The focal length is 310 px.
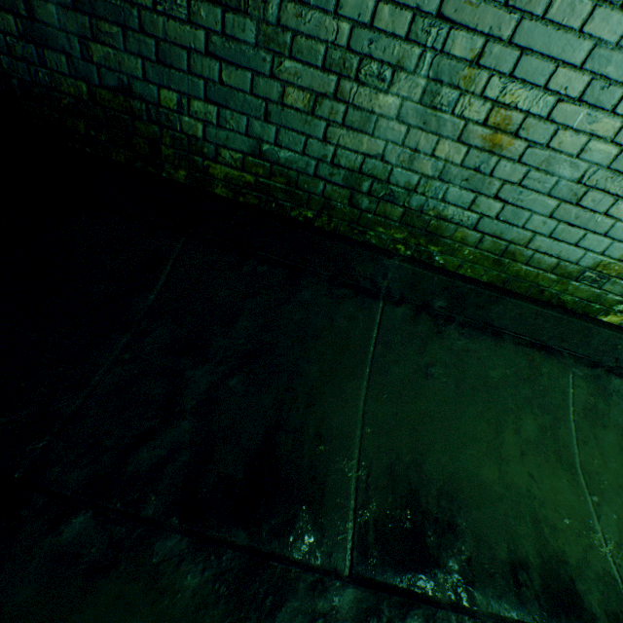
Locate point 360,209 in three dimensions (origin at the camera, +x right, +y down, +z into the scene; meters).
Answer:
(0.28, -0.58, 1.79)

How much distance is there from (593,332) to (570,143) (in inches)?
45.3

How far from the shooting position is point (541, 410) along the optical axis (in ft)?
5.99

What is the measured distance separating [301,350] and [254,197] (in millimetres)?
946

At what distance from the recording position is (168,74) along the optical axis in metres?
1.53

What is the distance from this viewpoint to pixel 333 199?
1773 mm

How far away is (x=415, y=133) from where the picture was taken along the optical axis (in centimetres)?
151

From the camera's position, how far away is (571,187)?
154 centimetres

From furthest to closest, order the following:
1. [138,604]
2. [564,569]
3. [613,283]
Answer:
[613,283], [564,569], [138,604]

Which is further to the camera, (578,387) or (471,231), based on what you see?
(578,387)

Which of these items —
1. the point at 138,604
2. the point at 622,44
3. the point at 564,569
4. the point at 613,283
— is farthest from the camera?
the point at 613,283

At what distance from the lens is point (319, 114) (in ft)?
5.00

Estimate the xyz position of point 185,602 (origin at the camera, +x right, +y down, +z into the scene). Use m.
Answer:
(-0.44, 1.02, 1.09)

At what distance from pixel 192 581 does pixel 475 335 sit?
1847 millimetres

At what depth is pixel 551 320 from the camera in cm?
191

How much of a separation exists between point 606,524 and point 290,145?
2.50m

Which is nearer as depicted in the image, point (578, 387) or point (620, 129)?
point (620, 129)

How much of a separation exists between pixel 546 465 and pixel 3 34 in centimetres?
355

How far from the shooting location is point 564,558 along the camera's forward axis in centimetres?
140

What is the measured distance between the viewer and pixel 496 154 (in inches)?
59.3

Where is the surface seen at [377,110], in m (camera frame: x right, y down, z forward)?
(0.31, -0.95, 1.48)

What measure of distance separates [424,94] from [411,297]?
1.06 metres
